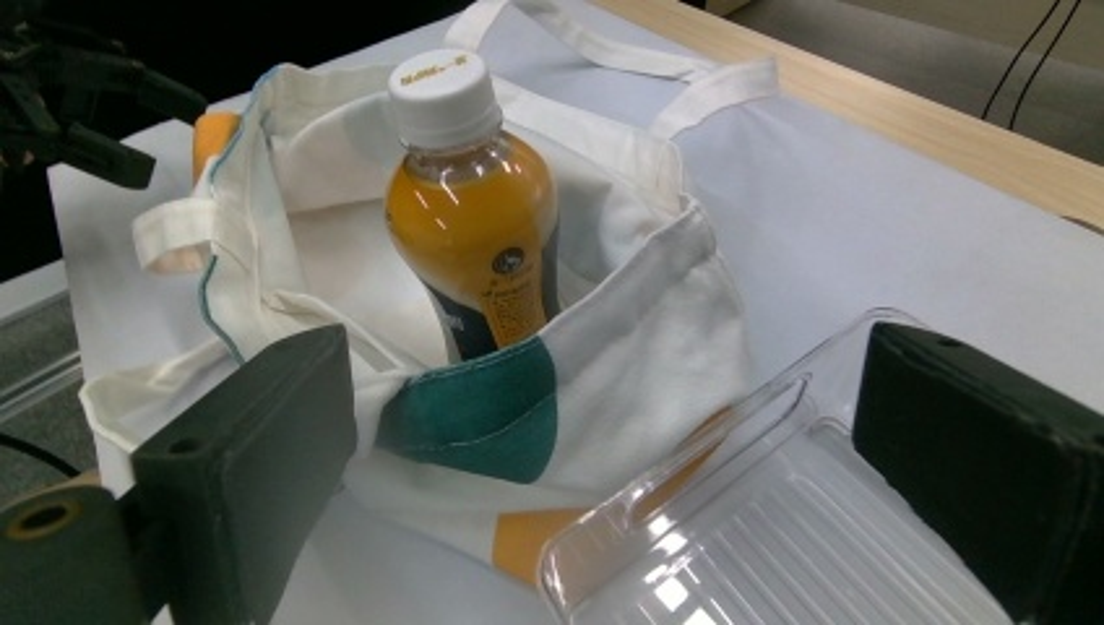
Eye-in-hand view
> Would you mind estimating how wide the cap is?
Best guess: 0.028 m.
